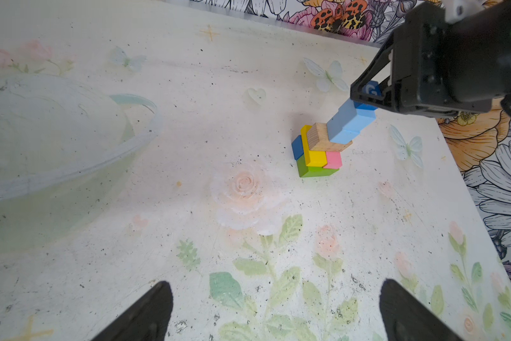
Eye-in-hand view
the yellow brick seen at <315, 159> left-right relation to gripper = right
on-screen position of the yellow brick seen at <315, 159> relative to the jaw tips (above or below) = above
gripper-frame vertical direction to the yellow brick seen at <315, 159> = down
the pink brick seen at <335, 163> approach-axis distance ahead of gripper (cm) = 24
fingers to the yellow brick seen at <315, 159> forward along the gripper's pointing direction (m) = 0.23
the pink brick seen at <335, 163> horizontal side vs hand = right
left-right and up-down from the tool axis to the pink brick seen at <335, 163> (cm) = right: 9, down: 5
